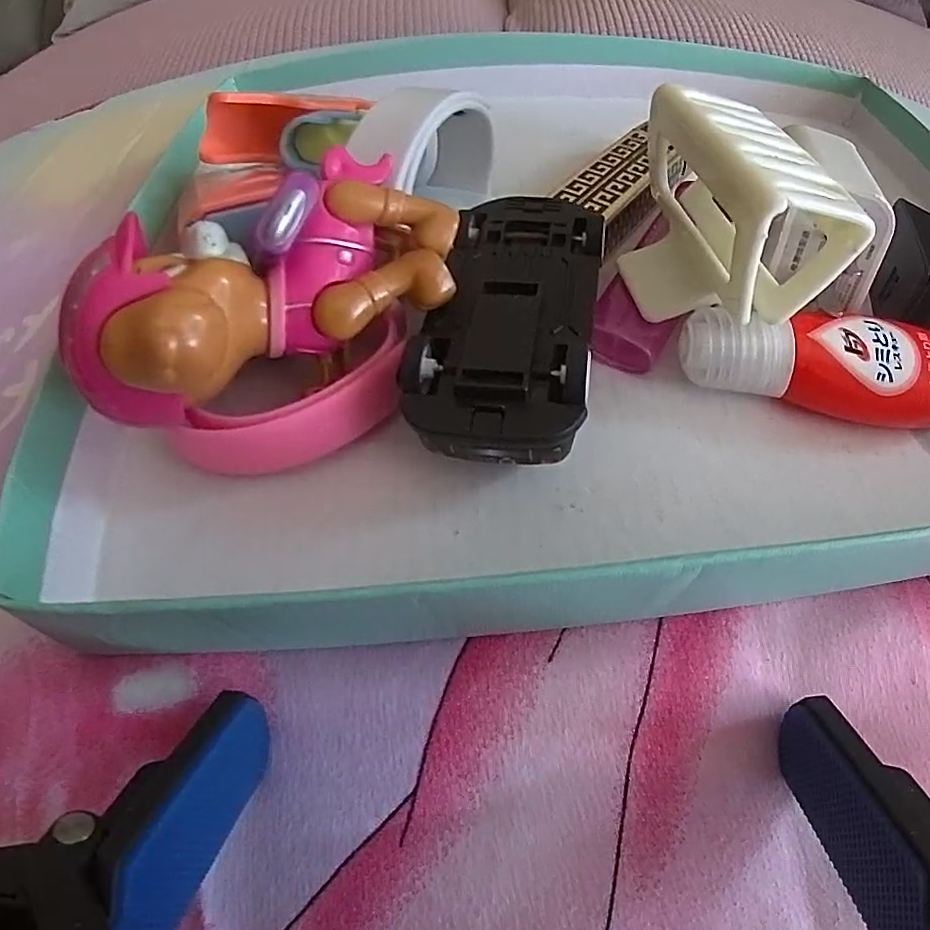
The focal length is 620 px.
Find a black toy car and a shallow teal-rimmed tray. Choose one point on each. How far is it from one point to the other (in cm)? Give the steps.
Black toy car: at (498, 365), depth ≈ 10.6 cm
Shallow teal-rimmed tray: at (687, 501), depth ≈ 12.4 cm
Difference in the image plane ≈ 4.5 cm
Depth difference = 12.4 - 10.6 = 1.8 cm
Straight-line distance = √(difference in the image plane² + depth difference²) = √(4.5² + 1.8²) = 4.8 cm
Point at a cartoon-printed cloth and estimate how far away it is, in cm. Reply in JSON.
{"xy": [515, 871], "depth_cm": 9.2}
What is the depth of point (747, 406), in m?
0.135
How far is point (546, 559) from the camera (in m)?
0.118
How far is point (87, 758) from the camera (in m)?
0.097
